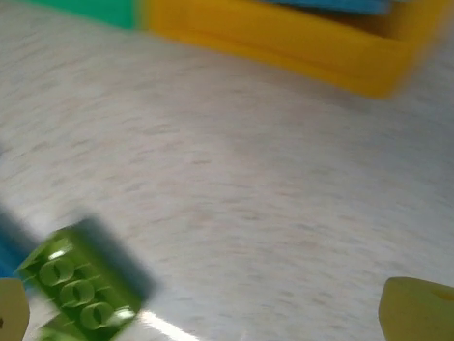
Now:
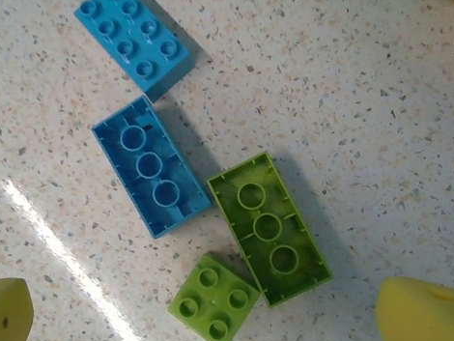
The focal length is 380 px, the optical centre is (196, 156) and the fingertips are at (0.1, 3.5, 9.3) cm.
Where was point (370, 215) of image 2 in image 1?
[174, 244]
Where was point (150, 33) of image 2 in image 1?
out of view
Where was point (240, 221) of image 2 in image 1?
[59, 293]
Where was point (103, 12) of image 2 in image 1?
out of view
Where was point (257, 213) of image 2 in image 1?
[72, 281]
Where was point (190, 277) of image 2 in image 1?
out of view
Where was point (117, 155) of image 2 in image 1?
out of view
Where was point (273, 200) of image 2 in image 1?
[81, 267]
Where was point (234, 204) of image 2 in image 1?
[52, 279]
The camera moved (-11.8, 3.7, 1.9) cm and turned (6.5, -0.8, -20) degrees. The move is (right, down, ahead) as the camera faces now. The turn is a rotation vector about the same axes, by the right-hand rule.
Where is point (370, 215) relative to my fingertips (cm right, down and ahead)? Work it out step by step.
Same point in image 1: (174, 244)
Lens distortion: small
With the camera's turn undone = (174, 244) rotated by (-6.5, 0.8, 20) degrees = (141, 277)
Disparity in x = 141 - 370 = -229 px
Pixels from centre = 141 - 196 = -55 px
Depth = (focal length * move right - pixels from centre * move ahead) / disparity = (380 * (-11.8) - (-55) * 1.9) / (-229) = (-4484 - (-104.5)) / (-229) = -4379.5 / (-229) = 19.1 cm
Right of the camera = (x - centre x) * depth / focal length = (370 - 196) * 19.1 / 380 = 8.7 cm
Down from the camera = (y - centre y) * depth / focal length = (215 - 156) * 19.1 / 380 = 3.0 cm
From the fingertips = (right, down, depth) - fingertips = (8.7, 3.0, 19.1) - (0.1, 3.5, 9.3) = (8.6, -0.5, 9.8) cm
Between the fingers? no
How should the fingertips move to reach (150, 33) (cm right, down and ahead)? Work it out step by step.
Same point in image 1: out of view, so can't triangulate
Depth by eye ≈ 19.3 cm
Right of the camera = (x - centre x) * depth / focal length = (150 - 196) * 19.3 / 380 = -2.3 cm
Down from the camera = (y - centre y) * depth / focal length = (33 - 156) * 19.3 / 380 = -6.2 cm
From the fingertips = (right, down, depth) - fingertips = (-2.3, -6.2, 19.3) - (0.1, 3.5, 9.3) = (-2.4, -9.7, 10.0) cm
Between the fingers? no
